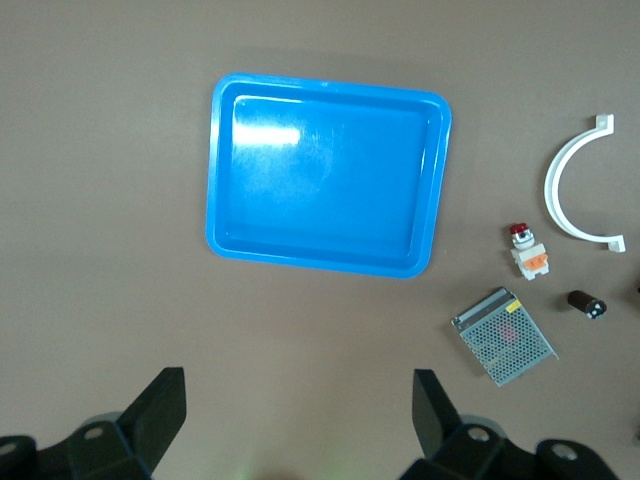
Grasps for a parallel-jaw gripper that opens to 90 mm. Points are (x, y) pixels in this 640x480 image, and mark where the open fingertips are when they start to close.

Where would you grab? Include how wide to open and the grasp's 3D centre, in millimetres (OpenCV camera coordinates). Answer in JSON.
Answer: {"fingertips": [[505, 258], [543, 241]], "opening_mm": 60, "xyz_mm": [302, 8, 580]}

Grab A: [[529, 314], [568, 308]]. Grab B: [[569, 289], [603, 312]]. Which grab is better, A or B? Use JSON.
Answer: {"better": "B", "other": "misses"}

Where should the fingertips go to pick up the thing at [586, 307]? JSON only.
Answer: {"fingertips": [[574, 316], [594, 289]]}

